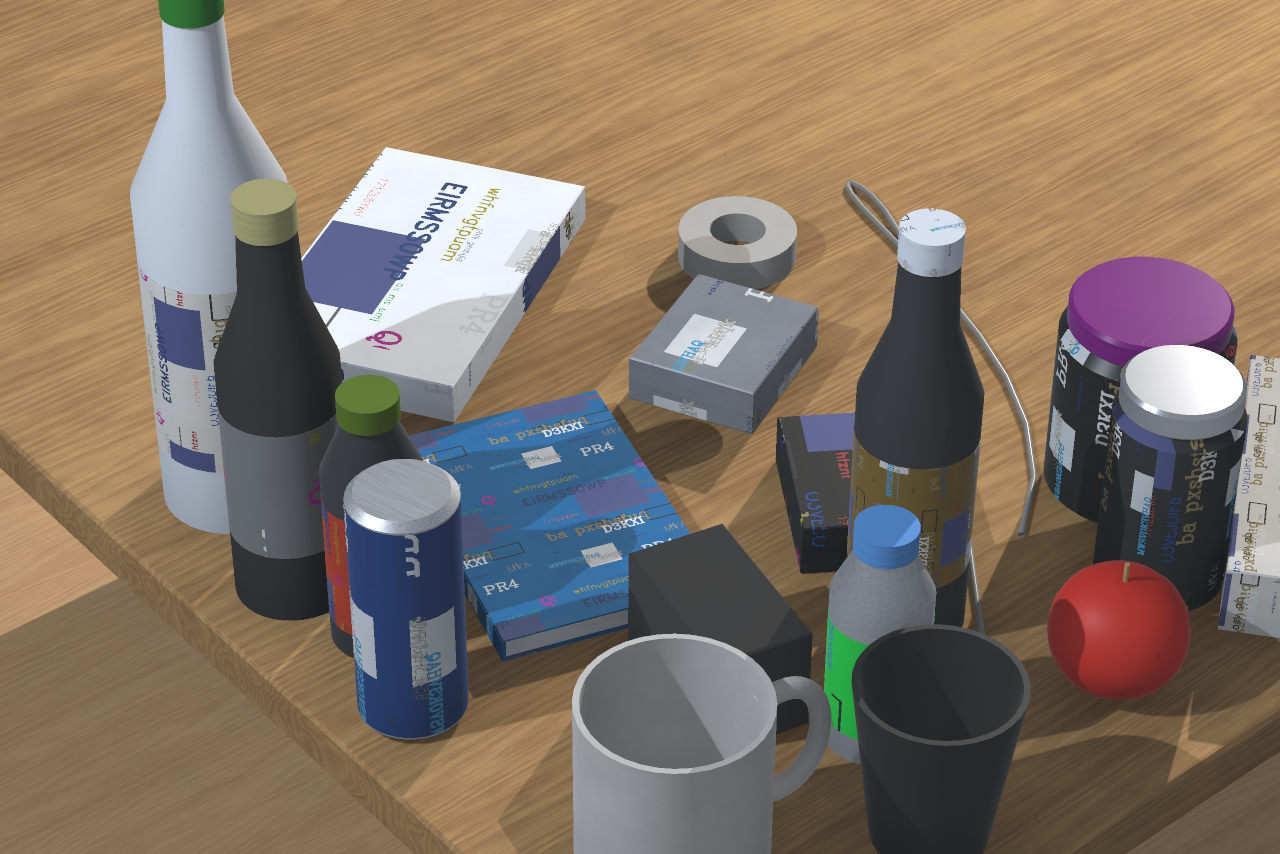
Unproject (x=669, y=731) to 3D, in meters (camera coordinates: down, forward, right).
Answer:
(0.138, 1.429, 0.013)

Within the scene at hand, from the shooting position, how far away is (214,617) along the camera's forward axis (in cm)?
155.8

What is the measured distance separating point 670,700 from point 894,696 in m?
0.102

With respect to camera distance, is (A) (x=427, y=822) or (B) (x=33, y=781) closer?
(A) (x=427, y=822)

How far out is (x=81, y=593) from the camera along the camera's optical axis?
2.617 meters

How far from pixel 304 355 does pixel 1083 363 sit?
38.8 centimetres

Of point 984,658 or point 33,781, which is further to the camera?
point 33,781

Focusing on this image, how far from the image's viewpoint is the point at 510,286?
1740 millimetres

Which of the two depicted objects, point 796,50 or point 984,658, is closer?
point 984,658

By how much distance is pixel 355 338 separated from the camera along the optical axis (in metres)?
1.701

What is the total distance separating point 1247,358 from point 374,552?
56.0cm

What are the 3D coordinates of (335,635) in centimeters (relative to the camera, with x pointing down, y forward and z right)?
(10.2, 153.7, -14.9)

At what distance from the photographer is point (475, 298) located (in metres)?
1.731

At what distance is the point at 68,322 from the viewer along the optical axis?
1.753m

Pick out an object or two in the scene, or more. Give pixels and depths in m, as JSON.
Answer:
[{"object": "mug", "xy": [681, 727], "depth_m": 1.427}]

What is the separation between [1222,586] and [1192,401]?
0.428 ft

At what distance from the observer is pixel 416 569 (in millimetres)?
1420

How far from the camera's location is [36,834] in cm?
239.6
